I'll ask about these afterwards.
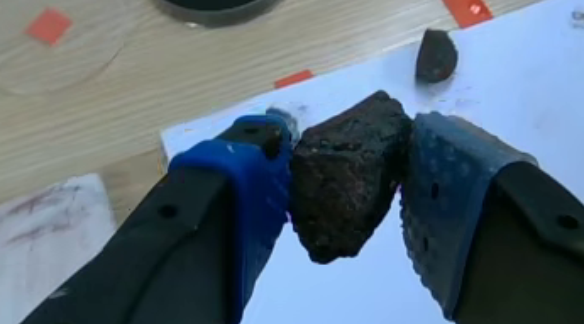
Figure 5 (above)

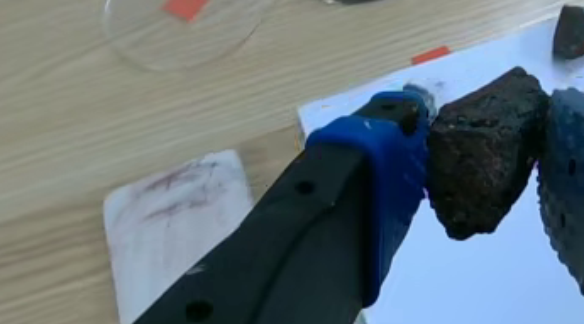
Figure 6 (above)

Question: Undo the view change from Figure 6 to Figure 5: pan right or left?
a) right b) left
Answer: b

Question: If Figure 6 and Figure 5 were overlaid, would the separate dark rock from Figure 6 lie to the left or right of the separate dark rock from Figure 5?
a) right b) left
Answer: a

